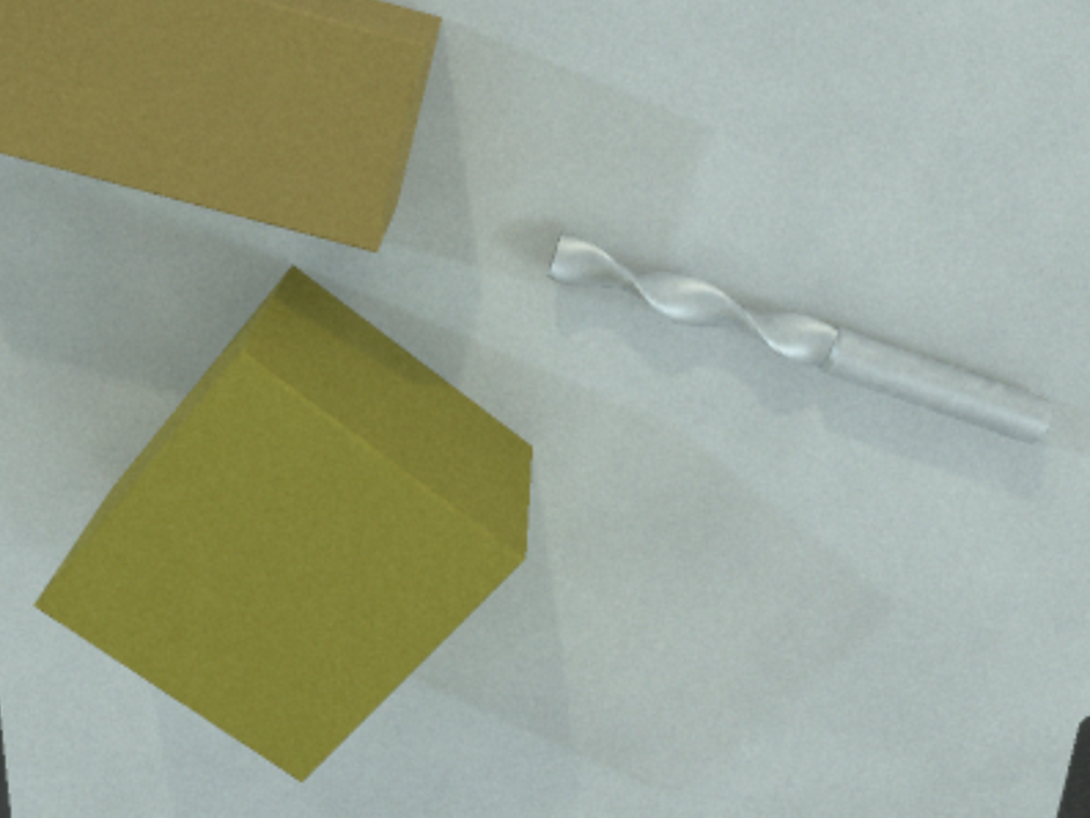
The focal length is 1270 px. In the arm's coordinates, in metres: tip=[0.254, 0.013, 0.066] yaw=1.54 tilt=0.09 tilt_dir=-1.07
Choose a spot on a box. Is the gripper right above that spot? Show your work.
Box: pixel (300, 531)
Going straight down, the gripper lands at: (556, 272)
Gap right in the picture: about -0.043 m
Gap up in the picture: about -0.038 m
Picture right, in the arm's axes = (cos(yaw), sin(yaw)) = (cos(1.54), sin(1.54)) = (0.031, 1.000)
Picture up, in the arm's axes = (-sin(yaw), cos(yaw)) = (-1.000, 0.031)
Move = gap right * picture right + gap up * picture up = -0.043 * (0.031, 1.000) + (-0.038) * (-1.000, 0.031) = (0.037, -0.044) m
Target = tip + move = (0.254, 0.013) + (0.037, -0.044) = (0.291, -0.031) m
Distance to move = sqrt(0.037^2 + (-0.044)^2) = 0.057 m
Lined up (within 0.02 m)? 0.057 >= 0.02, so no
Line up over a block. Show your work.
Block: pixel (152, 64)
Going straight down, the gripper lands at: (556, 272)
Gap right in the picture: about -0.069 m
Gap up in the picture: about 0.039 m
Picture right, in the arm's axes = (cos(yaw), sin(yaw)) = (cos(1.54), sin(1.54)) = (0.031, 1.000)
Picture up, in the arm's axes = (-sin(yaw), cos(yaw)) = (-1.000, 0.031)
Move = gap right * picture right + gap up * picture up = -0.069 * (0.031, 1.000) + 0.039 * (-1.000, 0.031) = (-0.041, -0.068) m
Target = tip + move = (0.254, 0.013) + (-0.041, -0.068) = (0.213, -0.055) m
Distance to move = sqrt((-0.041)^2 + (-0.068)^2) = 0.079 m
Lined up before the move (within 0.02 m)? 0.079 >= 0.02, so no
